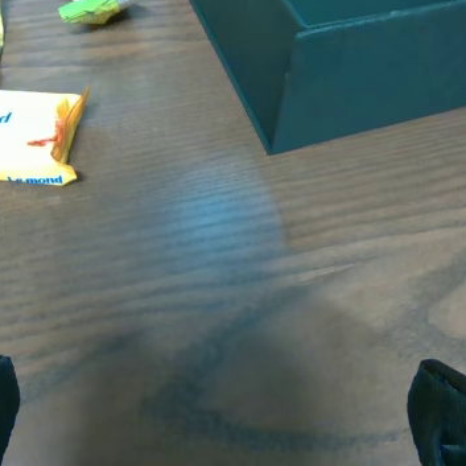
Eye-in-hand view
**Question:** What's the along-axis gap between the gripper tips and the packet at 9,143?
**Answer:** 14.1 centimetres

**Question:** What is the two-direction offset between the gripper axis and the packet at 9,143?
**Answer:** left by 10.0 centimetres and up by 1.6 centimetres

